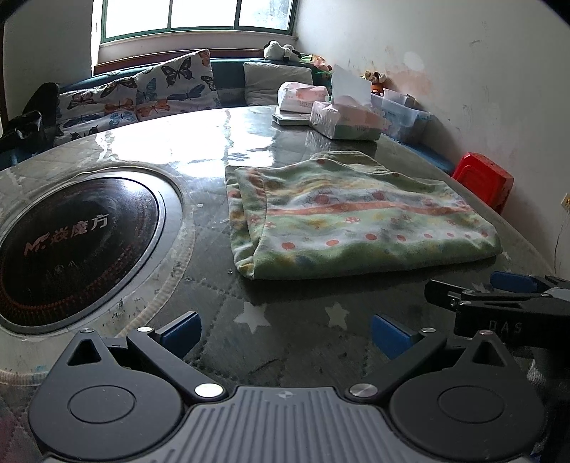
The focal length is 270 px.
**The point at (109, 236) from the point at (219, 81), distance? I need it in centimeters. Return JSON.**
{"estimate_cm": 191.5}

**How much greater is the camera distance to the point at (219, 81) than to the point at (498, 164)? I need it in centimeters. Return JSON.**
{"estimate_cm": 48.3}

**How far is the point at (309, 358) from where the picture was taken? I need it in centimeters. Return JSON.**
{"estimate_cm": 15.6}

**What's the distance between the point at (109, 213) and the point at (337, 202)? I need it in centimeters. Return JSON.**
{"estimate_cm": 23.9}

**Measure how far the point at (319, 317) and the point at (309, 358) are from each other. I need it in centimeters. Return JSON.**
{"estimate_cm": 3.3}

